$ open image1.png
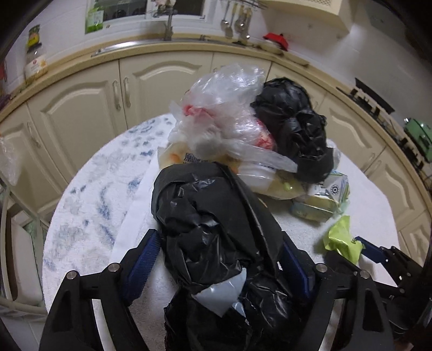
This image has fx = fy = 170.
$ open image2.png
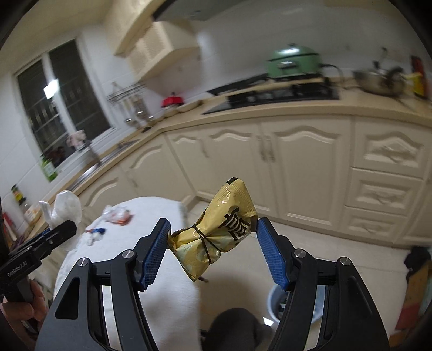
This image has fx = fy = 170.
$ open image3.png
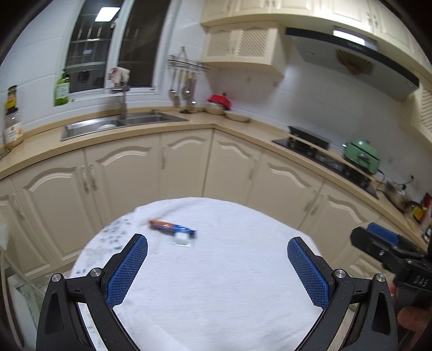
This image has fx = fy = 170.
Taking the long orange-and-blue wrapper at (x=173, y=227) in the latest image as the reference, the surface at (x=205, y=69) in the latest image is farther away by 112 centimetres.
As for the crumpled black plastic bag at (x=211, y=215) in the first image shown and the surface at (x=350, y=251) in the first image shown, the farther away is the surface at (x=350, y=251) in the first image shown.
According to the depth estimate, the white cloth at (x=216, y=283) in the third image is 25 centimetres from the camera.
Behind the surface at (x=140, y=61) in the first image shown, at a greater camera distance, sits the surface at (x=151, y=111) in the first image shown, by 23 centimetres.
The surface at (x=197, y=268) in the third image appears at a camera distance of 27 centimetres.
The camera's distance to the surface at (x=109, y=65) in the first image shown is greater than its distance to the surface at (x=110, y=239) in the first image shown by 26 centimetres.
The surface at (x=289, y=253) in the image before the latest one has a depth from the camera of 7 centimetres.
